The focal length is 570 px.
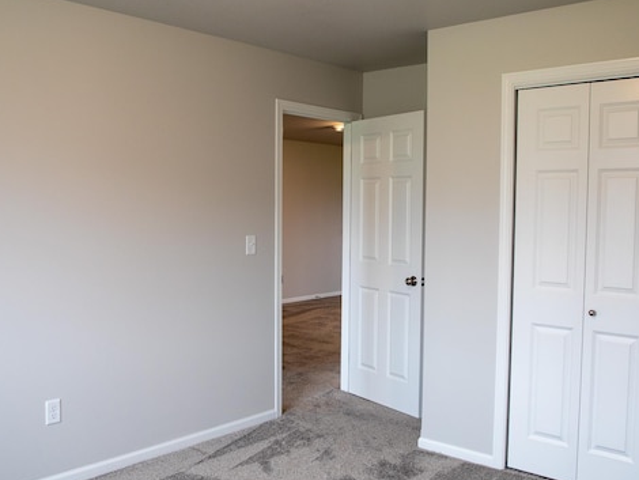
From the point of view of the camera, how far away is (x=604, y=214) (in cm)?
279

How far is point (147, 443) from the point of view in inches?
128

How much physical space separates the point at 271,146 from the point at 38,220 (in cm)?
155

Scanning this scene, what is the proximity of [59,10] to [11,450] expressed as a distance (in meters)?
2.17

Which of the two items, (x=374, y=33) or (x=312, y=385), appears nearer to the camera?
(x=374, y=33)

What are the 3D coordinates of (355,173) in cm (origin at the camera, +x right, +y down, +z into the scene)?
(28, -51, 430)

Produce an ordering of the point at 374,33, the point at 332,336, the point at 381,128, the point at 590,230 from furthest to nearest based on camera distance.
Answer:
the point at 332,336 > the point at 381,128 > the point at 374,33 > the point at 590,230

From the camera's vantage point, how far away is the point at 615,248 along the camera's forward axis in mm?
2771

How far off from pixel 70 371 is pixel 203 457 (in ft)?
2.96

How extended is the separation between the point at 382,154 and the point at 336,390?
1870mm

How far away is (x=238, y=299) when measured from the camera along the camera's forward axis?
12.1 ft

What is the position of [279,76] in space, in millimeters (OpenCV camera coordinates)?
(-270, -1106, 3849)

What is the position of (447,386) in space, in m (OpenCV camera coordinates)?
(0.75, 0.86, 3.29)

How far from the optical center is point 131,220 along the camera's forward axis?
3142 millimetres

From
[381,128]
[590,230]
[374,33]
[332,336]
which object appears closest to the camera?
[590,230]

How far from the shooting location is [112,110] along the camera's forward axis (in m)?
3.05

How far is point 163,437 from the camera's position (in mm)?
3316

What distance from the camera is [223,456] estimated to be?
10.7 feet

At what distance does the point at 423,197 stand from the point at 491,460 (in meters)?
1.70

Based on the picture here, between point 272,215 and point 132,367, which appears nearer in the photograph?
point 132,367

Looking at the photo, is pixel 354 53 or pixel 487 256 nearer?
pixel 487 256

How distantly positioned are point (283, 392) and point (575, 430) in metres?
2.20

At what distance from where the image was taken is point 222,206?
355 cm
